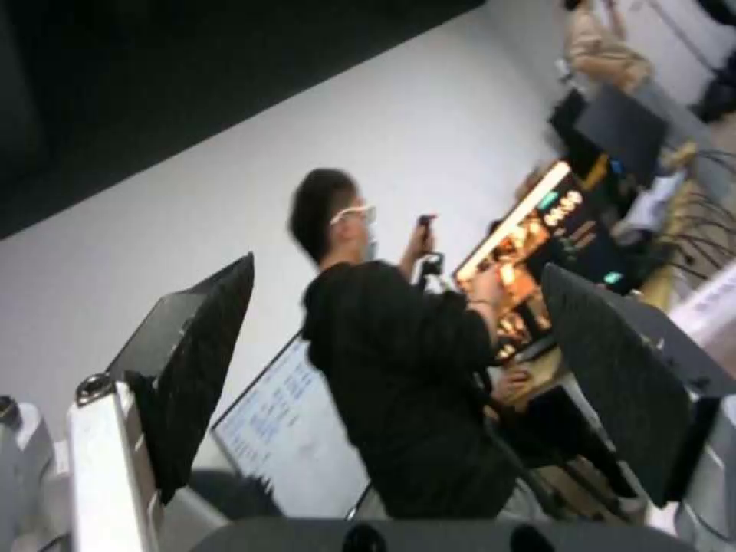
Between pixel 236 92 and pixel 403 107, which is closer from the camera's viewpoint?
pixel 236 92

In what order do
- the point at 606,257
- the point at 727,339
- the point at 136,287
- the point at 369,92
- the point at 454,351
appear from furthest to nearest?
the point at 369,92
the point at 136,287
the point at 606,257
the point at 454,351
the point at 727,339

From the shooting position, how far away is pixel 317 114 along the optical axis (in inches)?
158.25

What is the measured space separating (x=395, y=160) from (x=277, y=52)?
5.023 ft

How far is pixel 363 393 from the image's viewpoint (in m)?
0.924

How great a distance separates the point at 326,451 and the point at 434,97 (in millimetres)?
3497

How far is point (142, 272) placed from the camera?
9.358 feet

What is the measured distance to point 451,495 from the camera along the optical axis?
85.9cm

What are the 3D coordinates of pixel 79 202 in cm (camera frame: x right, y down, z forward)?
(-220.7, -43.9, 285.2)

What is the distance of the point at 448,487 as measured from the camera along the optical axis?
86.0 centimetres

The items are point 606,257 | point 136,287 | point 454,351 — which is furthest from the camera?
point 136,287

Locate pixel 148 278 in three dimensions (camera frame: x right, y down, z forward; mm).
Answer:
(-1665, 3, 2846)

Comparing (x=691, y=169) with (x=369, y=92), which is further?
(x=369, y=92)

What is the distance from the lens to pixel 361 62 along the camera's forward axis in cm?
449.8

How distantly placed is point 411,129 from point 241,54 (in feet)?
6.357

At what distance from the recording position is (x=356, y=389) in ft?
3.054

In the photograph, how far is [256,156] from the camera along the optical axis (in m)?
3.564

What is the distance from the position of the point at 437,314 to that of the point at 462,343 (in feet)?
0.250

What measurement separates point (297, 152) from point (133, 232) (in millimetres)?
1564

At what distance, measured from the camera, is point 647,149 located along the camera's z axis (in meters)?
1.769

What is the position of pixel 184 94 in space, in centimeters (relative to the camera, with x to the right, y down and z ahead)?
(-166.6, -126.2, 341.0)

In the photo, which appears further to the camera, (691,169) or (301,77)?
(301,77)

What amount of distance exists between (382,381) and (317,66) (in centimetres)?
387.2
